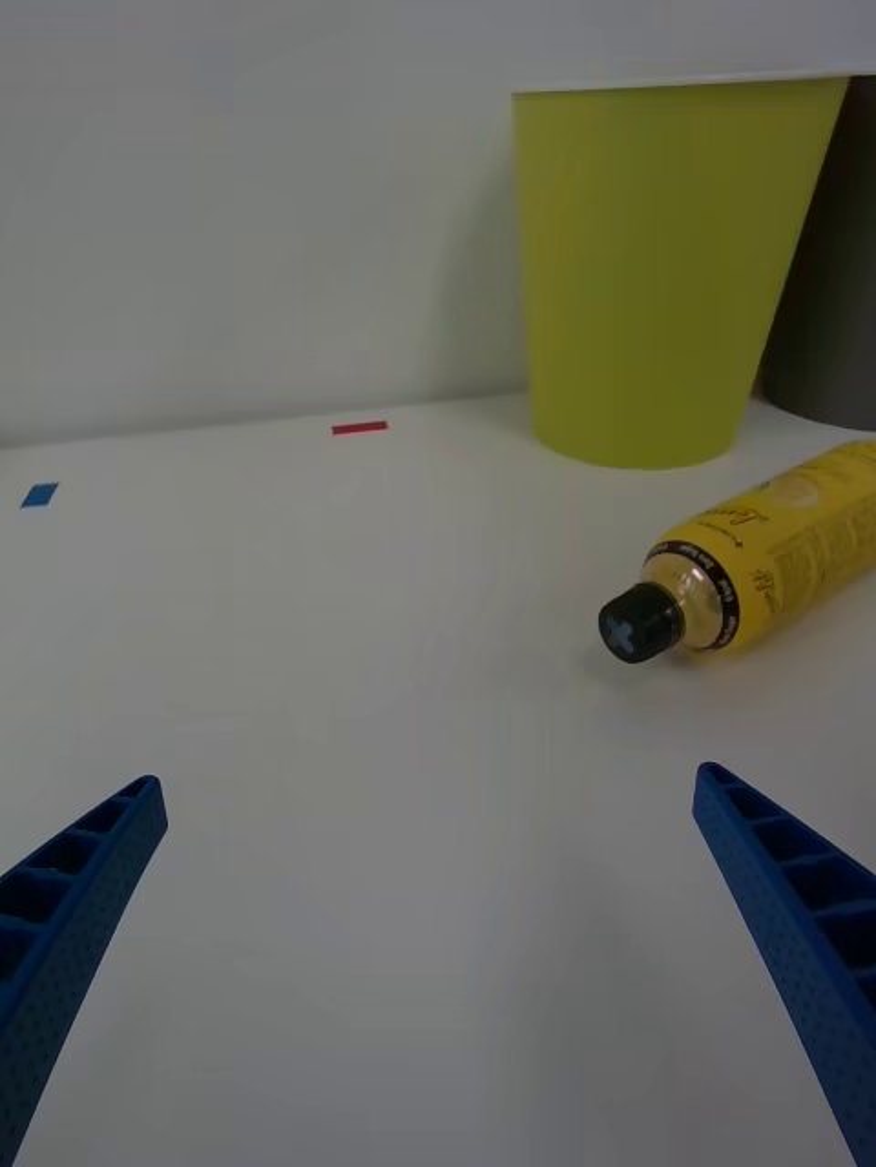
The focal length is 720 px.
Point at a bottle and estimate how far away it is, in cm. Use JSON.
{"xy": [738, 573], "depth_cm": 30.7}
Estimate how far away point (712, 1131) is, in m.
0.187
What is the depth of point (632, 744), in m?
0.299
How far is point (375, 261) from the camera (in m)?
0.568
